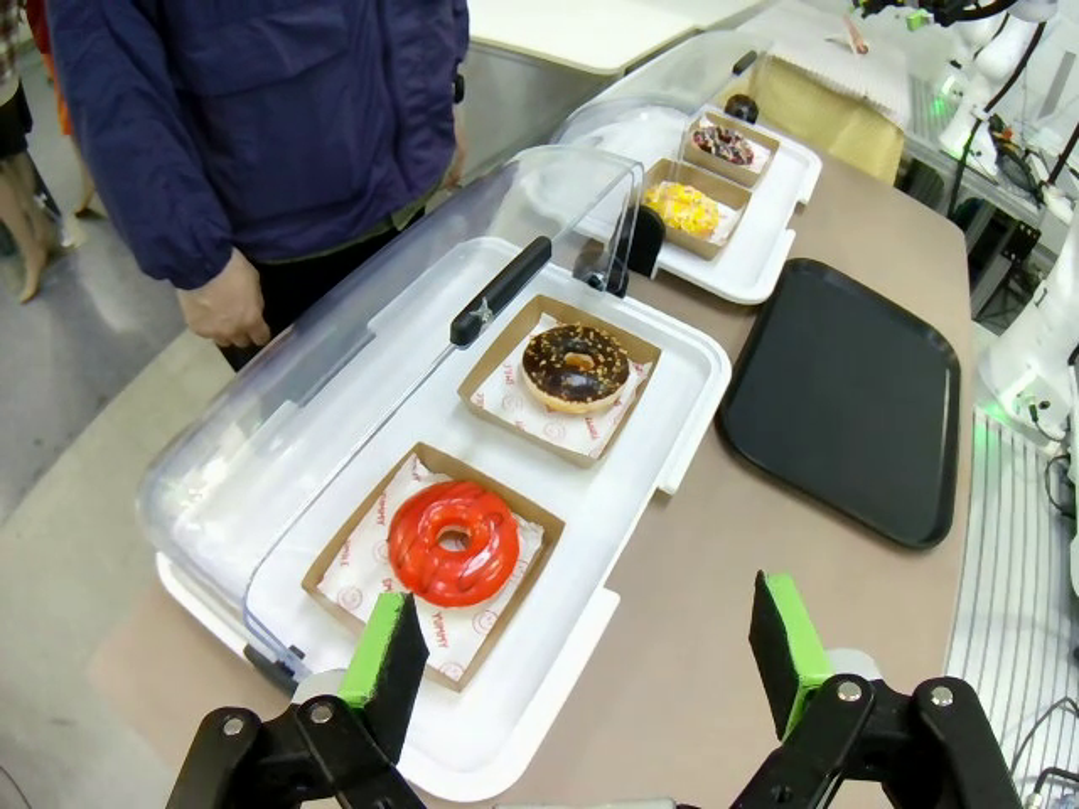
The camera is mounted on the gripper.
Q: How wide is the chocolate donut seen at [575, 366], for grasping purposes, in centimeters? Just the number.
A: 9.1
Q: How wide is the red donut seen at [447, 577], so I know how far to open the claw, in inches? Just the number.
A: 3.5
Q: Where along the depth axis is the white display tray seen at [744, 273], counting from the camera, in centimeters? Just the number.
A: 66.2
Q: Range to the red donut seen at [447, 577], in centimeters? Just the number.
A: 38.4
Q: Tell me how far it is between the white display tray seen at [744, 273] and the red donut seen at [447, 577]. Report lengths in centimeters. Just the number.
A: 48.5
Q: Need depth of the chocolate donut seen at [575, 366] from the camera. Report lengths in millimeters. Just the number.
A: 519
